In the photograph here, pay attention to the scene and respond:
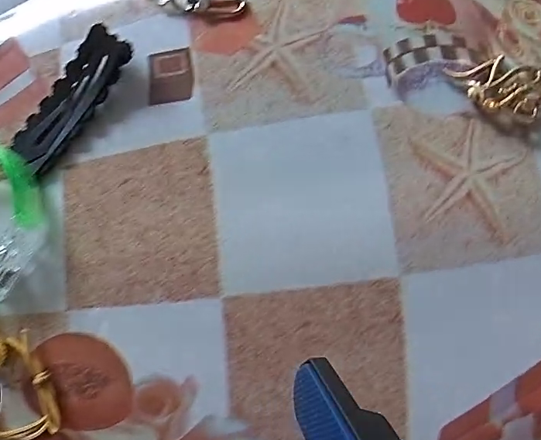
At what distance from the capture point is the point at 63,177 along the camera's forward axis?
19.1cm

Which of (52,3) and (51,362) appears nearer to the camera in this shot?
(51,362)

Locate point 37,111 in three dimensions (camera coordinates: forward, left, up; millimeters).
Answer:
(200, 107, 53)

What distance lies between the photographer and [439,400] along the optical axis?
0.157 m

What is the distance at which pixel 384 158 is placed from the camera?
176 mm

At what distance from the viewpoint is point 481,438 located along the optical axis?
0.152 meters

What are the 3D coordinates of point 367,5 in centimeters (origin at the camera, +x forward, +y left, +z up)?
(18.8, -4.6, 9.0)

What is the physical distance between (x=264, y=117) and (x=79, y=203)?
0.085 meters

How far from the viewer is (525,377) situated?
155 mm

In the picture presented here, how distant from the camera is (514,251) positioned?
16.4cm

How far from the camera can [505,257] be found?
16.4cm

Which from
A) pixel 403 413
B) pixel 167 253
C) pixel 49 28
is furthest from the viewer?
pixel 49 28

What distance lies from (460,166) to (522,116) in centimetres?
3.8

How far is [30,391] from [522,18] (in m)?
0.271

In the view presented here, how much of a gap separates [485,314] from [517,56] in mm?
105

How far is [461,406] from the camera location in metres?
0.156

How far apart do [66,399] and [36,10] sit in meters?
0.195

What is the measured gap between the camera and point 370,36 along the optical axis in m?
0.185

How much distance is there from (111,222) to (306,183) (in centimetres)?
7.9

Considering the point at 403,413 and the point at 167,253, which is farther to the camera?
the point at 167,253

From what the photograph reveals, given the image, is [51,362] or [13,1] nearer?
[51,362]

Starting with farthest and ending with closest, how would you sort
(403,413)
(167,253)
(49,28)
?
(49,28) → (167,253) → (403,413)

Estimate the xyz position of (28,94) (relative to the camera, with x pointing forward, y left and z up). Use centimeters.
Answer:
(20.2, 11.4, 6.2)
